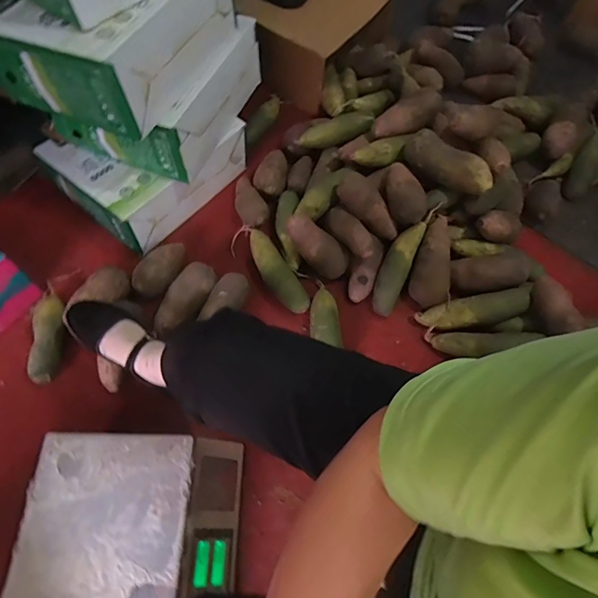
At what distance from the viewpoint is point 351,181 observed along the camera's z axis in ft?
2.79

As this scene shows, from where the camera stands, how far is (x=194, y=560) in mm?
625

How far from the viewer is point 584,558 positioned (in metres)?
0.17

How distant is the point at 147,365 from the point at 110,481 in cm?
17.8

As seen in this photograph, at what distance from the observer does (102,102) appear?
660 mm

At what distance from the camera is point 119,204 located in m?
0.82

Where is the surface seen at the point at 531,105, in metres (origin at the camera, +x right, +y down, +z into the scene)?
(0.602, -0.502, 1.090)

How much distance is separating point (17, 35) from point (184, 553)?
794 mm

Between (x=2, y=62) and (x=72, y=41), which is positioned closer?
(x=72, y=41)

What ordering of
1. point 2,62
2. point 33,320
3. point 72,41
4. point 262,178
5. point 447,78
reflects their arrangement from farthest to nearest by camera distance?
point 447,78, point 262,178, point 33,320, point 2,62, point 72,41

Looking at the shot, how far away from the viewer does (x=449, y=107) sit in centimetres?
101.7

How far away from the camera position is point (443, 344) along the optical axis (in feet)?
2.70

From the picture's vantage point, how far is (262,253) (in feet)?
2.93

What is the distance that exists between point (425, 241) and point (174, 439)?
604 mm

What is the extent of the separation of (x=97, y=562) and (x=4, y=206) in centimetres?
86.5

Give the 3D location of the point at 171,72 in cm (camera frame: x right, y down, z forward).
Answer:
(-21.7, -38.6, 71.7)

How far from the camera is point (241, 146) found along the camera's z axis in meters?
1.00

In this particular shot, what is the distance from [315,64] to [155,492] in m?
1.01

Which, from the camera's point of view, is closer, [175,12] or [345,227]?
[175,12]

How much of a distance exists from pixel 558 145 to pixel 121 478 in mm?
1187

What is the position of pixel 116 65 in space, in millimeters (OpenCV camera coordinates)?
(-263, -336, 607)

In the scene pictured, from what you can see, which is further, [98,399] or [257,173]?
[257,173]

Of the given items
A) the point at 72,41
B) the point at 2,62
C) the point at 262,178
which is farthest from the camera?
the point at 262,178
